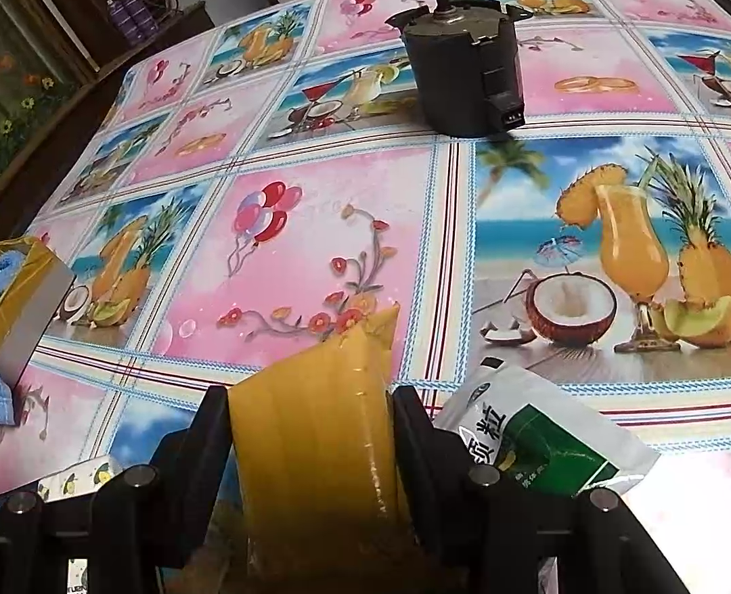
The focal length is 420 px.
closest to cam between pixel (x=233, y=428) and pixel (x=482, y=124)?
pixel (x=233, y=428)
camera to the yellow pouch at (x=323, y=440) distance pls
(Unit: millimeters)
94
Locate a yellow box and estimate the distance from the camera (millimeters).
(x=26, y=318), 211 mm
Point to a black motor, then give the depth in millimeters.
(x=466, y=67), 166 mm
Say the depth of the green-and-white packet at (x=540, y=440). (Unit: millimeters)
97
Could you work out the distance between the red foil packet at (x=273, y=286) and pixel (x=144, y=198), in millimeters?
Red foil packet not found.
